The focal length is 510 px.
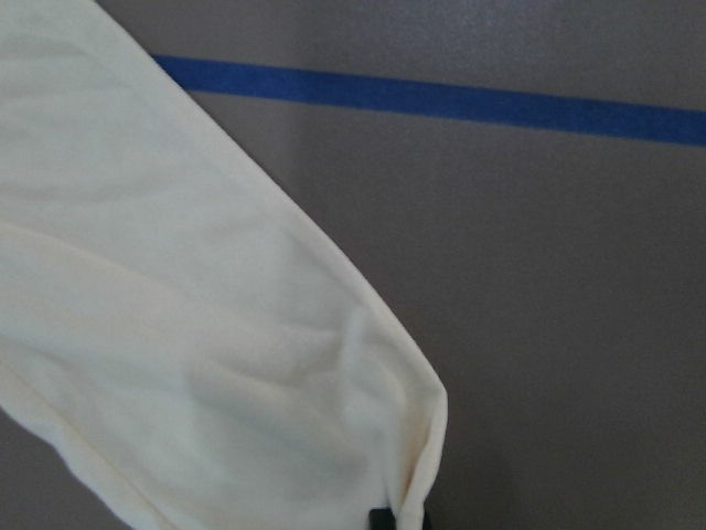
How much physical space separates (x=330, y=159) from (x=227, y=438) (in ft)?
0.307

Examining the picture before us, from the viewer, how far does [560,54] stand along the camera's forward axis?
0.151 m

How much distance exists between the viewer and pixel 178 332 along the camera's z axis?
0.161 meters

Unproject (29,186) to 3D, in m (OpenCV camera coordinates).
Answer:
(-0.108, -0.026, 0.169)

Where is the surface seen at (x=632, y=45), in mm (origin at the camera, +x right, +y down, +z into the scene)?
(82, -64, 149)

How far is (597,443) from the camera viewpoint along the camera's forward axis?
15.2 cm

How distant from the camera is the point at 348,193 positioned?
15.8 cm

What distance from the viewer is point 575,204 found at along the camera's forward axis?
15.1cm

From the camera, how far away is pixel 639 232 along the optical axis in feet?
0.491

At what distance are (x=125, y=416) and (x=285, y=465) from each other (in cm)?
5.5

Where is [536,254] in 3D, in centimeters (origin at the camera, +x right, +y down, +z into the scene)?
(5.5, -0.3, 15.3)

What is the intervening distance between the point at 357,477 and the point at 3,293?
0.424ft

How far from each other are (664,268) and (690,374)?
0.105 feet

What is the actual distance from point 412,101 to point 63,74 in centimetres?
11.4

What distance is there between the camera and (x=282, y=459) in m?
0.160

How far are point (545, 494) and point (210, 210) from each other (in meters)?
0.135

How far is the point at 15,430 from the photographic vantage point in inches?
6.70

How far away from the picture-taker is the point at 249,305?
161 millimetres
